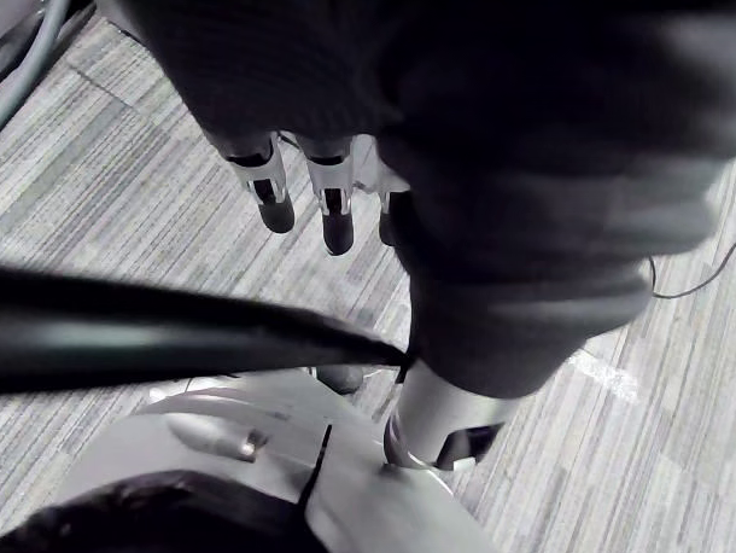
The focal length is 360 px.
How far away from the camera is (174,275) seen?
0.594 metres

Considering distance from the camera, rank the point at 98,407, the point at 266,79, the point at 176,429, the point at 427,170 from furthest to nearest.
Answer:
the point at 98,407 > the point at 176,429 > the point at 266,79 > the point at 427,170

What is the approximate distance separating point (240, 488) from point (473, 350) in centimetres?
10.2

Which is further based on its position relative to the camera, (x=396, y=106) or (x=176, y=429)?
(x=176, y=429)

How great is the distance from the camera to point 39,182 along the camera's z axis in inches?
23.07

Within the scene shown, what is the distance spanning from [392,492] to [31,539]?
113 millimetres

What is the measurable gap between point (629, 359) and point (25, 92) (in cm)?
117.0

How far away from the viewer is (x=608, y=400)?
69.3 cm

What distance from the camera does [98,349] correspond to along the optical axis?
46mm

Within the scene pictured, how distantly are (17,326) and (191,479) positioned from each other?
0.362 feet

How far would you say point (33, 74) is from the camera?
1.960 ft

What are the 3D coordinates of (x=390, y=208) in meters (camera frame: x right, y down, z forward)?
(0.005, -0.015, 0.083)

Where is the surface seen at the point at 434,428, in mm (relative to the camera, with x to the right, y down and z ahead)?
(19, 42, 99)

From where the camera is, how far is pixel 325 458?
14.9cm

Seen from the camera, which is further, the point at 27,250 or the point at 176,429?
the point at 27,250

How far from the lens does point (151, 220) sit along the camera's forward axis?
23.75 inches

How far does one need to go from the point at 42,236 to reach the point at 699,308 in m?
1.245

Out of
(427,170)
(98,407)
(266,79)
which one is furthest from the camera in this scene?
(98,407)

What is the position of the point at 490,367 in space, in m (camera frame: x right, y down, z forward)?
(0.026, 0.020, 0.077)

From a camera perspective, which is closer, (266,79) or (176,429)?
(266,79)

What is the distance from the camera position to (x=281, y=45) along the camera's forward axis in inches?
2.85

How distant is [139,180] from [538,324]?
0.695m

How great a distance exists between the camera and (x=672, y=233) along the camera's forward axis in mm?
59
